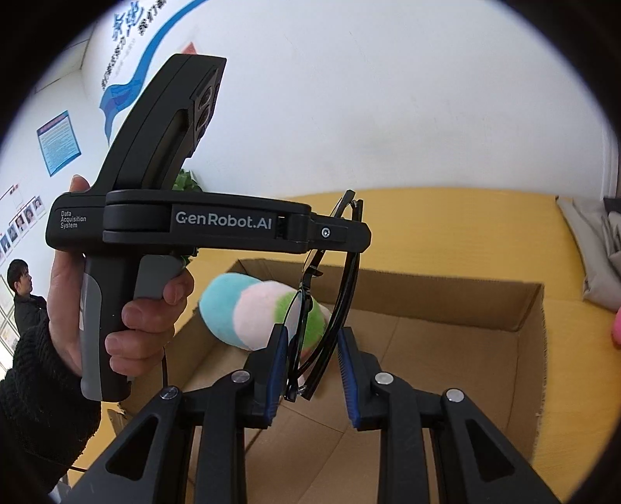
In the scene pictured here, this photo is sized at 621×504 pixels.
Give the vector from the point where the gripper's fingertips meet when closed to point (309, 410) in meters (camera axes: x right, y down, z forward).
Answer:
(-0.005, 0.131, 0.116)

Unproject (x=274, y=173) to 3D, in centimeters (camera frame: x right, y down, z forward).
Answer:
(-14.8, -37.4, 87.8)

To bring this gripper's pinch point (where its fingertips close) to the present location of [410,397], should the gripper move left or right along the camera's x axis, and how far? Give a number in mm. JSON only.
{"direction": "right", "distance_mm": 31}

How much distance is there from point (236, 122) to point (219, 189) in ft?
1.323

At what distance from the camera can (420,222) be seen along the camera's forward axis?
482 millimetres

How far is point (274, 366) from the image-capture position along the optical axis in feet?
0.289

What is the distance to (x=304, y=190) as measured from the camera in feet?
2.866

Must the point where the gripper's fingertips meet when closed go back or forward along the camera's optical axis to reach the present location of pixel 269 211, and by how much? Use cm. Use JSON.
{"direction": "back", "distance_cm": 4.3}

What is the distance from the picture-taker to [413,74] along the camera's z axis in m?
0.423

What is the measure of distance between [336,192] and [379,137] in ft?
0.816

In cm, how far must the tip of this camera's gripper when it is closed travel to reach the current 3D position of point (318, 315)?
12.3

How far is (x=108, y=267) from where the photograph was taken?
89 millimetres

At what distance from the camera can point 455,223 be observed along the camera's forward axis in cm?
43.8

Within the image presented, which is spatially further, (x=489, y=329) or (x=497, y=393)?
(x=489, y=329)

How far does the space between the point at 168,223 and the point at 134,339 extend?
0.082 metres

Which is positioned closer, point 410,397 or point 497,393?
point 410,397

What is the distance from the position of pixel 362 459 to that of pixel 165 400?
21.6cm

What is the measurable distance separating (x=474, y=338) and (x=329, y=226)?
25.4 cm

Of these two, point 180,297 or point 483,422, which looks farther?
point 180,297

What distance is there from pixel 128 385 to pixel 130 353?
0.120 ft

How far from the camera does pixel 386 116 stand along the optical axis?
54.7 centimetres

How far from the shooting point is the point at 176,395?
2.53 inches

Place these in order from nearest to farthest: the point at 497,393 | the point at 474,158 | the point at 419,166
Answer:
the point at 497,393 < the point at 474,158 < the point at 419,166

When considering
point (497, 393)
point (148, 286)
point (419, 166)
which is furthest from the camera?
point (419, 166)

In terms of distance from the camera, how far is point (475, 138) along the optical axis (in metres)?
0.455

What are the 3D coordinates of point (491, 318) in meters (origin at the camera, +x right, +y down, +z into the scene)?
(0.235, 0.066, 0.243)

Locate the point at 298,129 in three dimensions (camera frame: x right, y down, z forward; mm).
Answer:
(-47, -466, 703)
